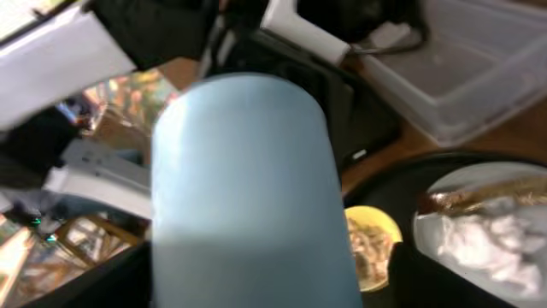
Q1. Seen from the wrist camera, should the robot steer its gripper left or right to retreat from the brown wrapper seen at column 479, row 198?
A1. left

Q2. If I exchange the positions of the brown wrapper seen at column 479, row 198 and the cup seen at column 249, row 197, which way does the cup seen at column 249, row 197 travel in this photo, right or left?
A2. right

